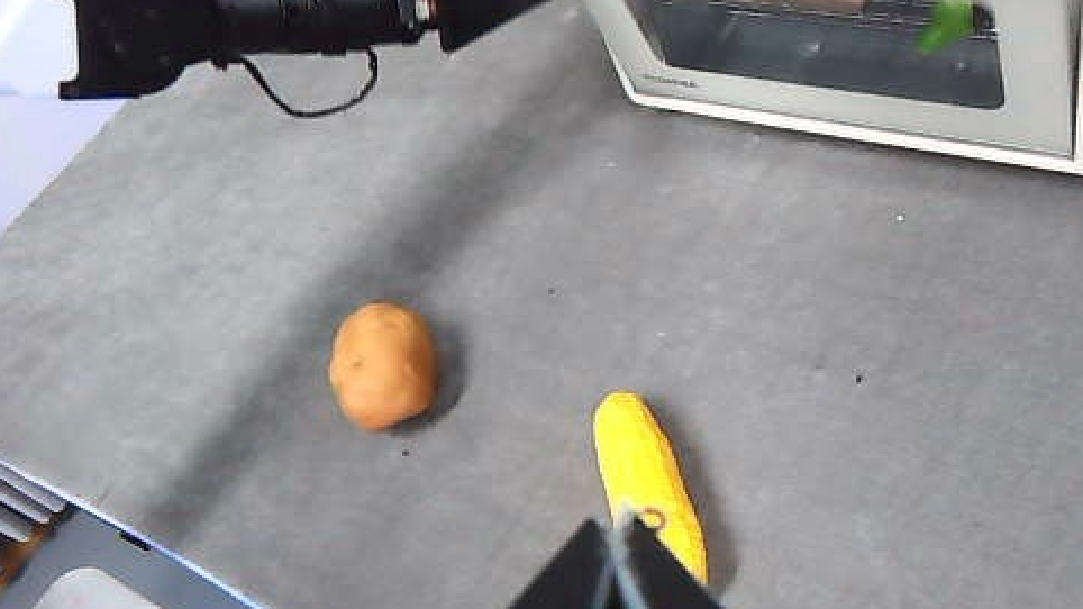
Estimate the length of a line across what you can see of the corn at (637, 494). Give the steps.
Actual size ≈ 3.8 cm
Opposite edges: (609, 505), (679, 479)
Apparent size = √((679 - 609)² + (505 - 479)²) = 75 px
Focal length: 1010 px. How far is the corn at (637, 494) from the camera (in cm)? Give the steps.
Distance from the camera = focal length × actual size / apparent size = 1010 × 3.8 / 75 = 51.2 cm
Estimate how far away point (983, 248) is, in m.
0.582
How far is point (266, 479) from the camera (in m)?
0.652
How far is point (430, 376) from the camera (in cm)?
62.8
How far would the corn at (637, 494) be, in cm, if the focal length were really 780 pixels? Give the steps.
Distance from the camera = focal length × actual size / apparent size = 780 × 3.8 / 75 = 39.5 cm
